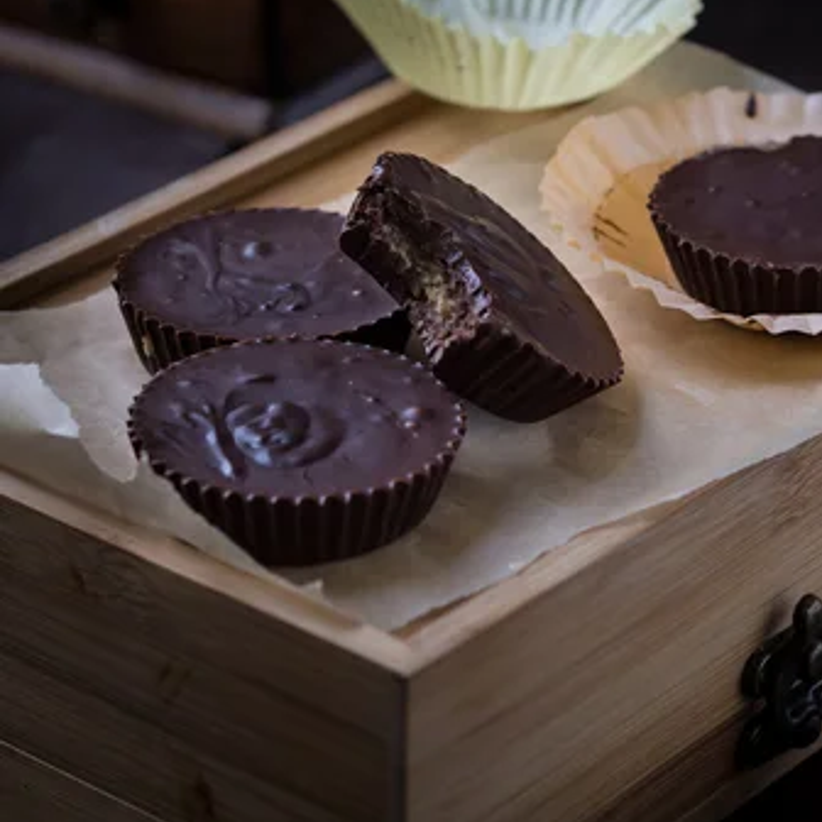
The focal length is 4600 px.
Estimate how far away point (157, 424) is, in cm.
84.5
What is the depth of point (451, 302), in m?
0.873
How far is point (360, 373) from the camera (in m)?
0.862
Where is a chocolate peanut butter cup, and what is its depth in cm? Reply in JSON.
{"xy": [302, 444], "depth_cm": 84.1}
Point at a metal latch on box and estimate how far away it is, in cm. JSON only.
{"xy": [791, 683], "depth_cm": 88.7}
